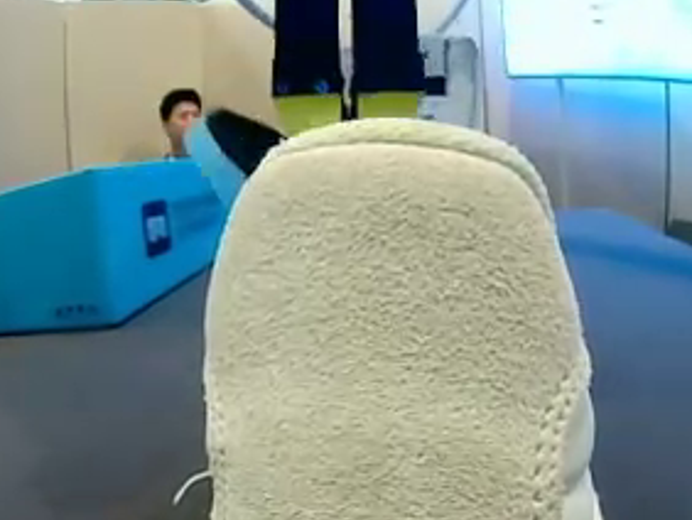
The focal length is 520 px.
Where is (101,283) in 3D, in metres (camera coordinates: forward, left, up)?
(0.425, 0.217, -0.013)

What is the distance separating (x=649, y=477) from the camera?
0.539 feet

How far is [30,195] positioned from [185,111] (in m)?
1.97

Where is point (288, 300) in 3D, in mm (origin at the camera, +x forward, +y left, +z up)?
(69, 8, -5)

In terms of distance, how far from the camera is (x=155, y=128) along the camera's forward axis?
2.58m

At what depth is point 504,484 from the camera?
58mm

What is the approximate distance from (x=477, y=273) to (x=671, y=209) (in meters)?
2.26

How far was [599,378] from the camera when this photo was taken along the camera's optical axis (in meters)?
0.25

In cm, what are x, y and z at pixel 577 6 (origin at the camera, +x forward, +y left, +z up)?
(166.0, -82.2, 99.9)

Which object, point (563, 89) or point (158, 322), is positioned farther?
point (563, 89)

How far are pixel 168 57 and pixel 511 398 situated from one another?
2885 mm

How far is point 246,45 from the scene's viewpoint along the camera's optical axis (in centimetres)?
254.5

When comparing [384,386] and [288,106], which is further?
[288,106]

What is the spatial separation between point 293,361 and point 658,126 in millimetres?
2289

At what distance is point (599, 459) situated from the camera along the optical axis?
0.594ft

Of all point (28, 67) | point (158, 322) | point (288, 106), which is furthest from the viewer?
point (28, 67)

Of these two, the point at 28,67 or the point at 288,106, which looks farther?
the point at 28,67

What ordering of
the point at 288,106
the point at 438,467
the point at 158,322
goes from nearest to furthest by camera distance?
the point at 438,467, the point at 288,106, the point at 158,322

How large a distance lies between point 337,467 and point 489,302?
0.094 ft

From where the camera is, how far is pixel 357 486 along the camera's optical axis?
60 mm

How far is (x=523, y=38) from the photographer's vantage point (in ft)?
5.88

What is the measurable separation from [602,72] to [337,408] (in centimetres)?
198.5

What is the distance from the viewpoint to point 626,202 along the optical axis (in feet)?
6.46
